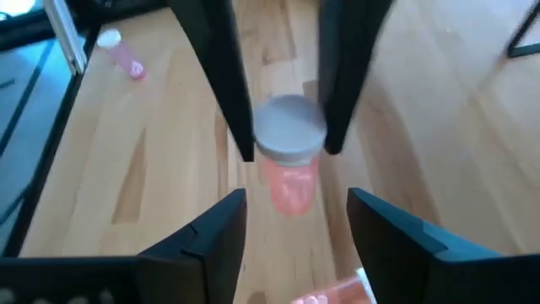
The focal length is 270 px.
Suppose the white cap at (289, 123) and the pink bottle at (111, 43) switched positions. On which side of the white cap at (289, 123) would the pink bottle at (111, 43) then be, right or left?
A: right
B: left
A
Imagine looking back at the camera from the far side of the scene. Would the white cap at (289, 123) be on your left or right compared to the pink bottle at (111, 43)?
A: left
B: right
A
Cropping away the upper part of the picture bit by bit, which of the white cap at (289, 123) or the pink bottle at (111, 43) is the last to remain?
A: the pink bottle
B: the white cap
B
